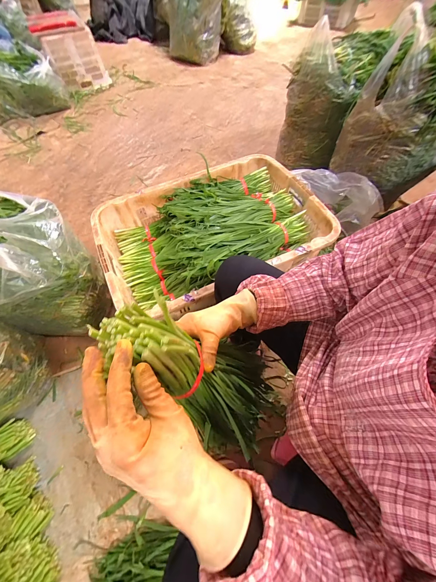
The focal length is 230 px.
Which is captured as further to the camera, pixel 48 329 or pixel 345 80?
pixel 345 80

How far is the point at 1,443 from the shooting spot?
0.657 m

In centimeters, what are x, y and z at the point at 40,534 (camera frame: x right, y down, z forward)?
(-46.7, 64.1, 60.8)

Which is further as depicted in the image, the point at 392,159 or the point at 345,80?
the point at 345,80

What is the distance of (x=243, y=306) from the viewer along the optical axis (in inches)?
15.21

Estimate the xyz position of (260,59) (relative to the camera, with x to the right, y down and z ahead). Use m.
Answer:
(0.374, -2.032, 2.026)

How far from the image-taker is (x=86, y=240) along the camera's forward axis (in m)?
1.127

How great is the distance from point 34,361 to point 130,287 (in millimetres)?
400

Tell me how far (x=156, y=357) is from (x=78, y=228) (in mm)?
1203

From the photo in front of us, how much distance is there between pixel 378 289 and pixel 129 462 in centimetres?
30.4

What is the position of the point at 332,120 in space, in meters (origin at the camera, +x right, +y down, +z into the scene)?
(0.516, -0.766, 1.040)

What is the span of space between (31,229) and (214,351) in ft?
2.323

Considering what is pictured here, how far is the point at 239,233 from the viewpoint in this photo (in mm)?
672

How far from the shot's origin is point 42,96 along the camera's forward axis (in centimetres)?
159.7

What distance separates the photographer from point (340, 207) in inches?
41.04

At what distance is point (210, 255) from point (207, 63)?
2.426 metres

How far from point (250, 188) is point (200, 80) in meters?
1.778

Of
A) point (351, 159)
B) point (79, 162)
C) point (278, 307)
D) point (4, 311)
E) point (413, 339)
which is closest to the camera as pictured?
point (413, 339)

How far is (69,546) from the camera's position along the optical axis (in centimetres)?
60.6

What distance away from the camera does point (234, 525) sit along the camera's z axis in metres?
0.196

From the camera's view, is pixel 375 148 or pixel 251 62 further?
pixel 251 62

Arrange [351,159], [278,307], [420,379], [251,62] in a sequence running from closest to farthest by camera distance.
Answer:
[420,379] → [278,307] → [351,159] → [251,62]

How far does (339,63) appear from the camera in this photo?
0.926 metres
